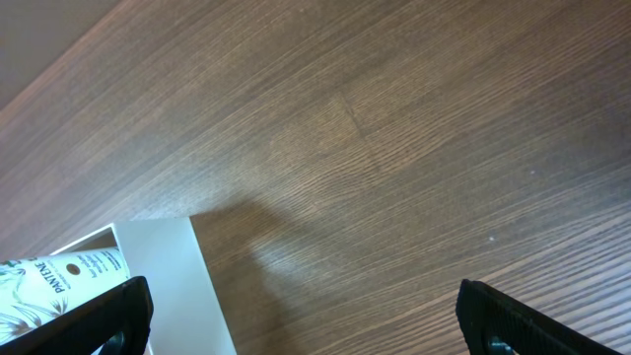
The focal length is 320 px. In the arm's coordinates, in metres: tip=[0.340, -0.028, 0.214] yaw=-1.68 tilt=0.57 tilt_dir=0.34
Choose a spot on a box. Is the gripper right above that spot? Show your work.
Box: at (156, 243)
Where the gripper would land: (376, 231)
Offset right in the picture ≈ -0.208 m
Offset up in the picture ≈ -0.014 m
Picture right, in the arm's axes = (cos(yaw), sin(yaw)) = (cos(-1.68), sin(-1.68)) = (-0.109, -0.994)
Picture up, in the arm's axes = (-sin(yaw), cos(yaw)) = (0.994, -0.109)
Move = offset right × picture right + offset up × picture up = -0.208 × (-0.109, -0.994) + (-0.014) × (0.994, -0.109) = (0.009, 0.208) m
Target = tip + move = (0.340, -0.028) + (0.009, 0.208) = (0.349, 0.180) m
Distance to move = √(0.009² + 0.208²) = 0.208 m
Lined up (within 0.02 m)? 0.208 ≥ 0.02, so no
